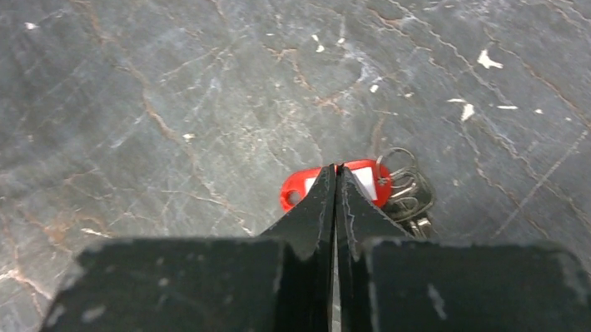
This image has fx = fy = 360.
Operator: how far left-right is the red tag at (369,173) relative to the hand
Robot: Something like 1.4 cm to the right.
